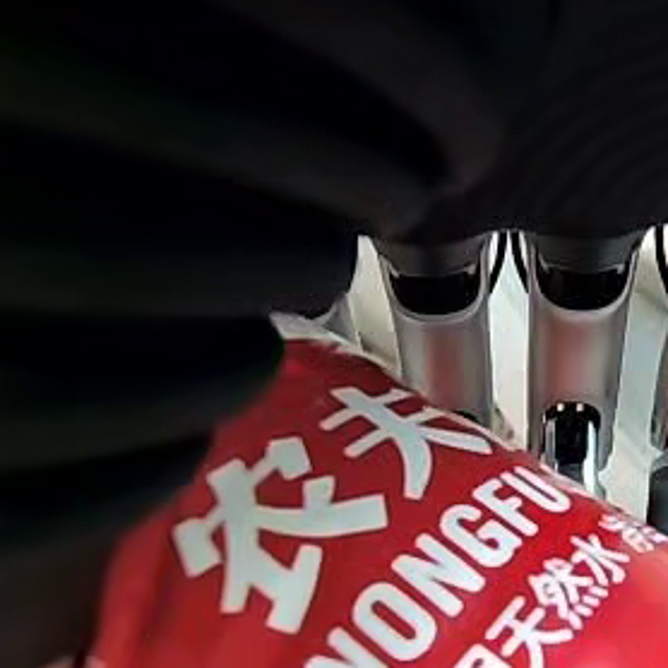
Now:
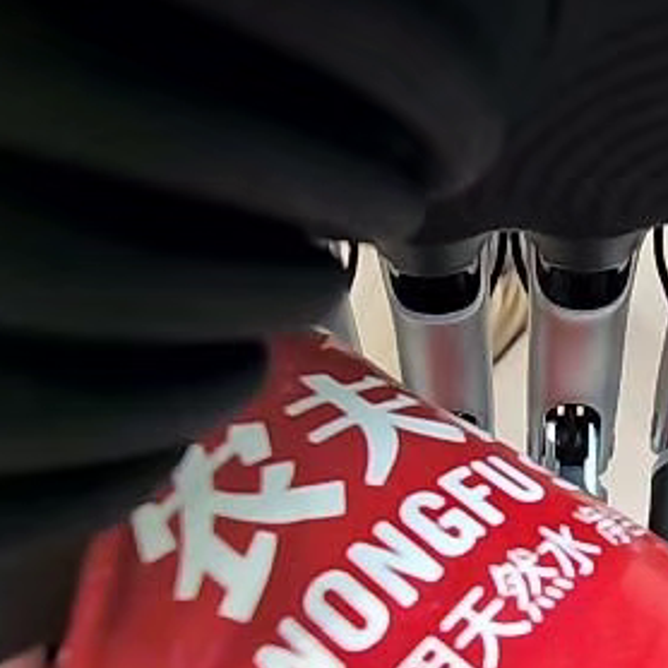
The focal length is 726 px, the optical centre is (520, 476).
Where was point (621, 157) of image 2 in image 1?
on the gripper
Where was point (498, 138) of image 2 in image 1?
on the gripper
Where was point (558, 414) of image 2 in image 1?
on the gripper
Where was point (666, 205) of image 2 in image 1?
on the gripper
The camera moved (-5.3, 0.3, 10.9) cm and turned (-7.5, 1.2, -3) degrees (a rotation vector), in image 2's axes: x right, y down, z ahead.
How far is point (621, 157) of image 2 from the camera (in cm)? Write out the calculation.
Match in image 1: it moves with the camera, so can't triangulate
Depth by eye: about 7.0 cm
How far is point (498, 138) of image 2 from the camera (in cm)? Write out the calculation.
Match in image 1: it moves with the camera, so can't triangulate
Depth by eye: about 6.4 cm
